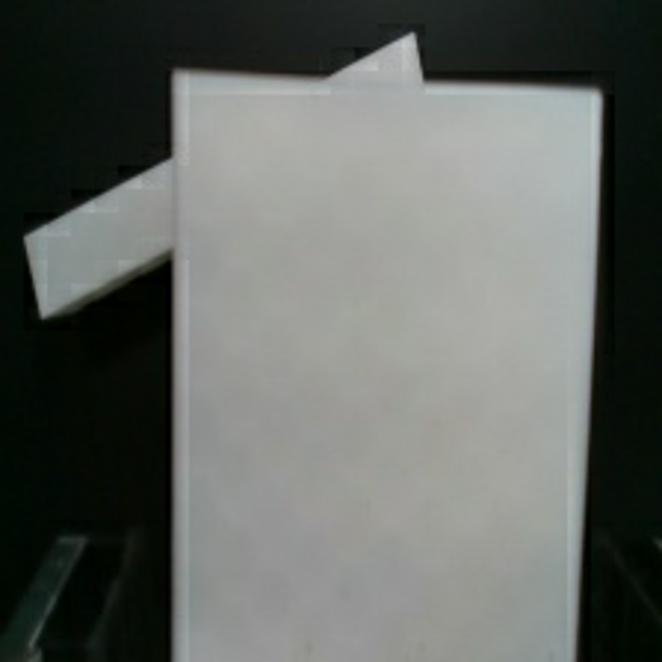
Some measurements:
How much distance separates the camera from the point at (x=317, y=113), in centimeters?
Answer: That's 6.4 cm.
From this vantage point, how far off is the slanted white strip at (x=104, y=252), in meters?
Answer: It's about 0.195 m away.
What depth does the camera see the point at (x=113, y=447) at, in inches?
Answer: It's 8.9 in away.
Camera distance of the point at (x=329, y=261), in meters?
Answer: Roughly 0.065 m.
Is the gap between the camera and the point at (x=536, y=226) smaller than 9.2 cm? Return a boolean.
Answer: true
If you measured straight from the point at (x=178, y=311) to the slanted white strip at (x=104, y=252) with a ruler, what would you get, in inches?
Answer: Just about 6.0 in.
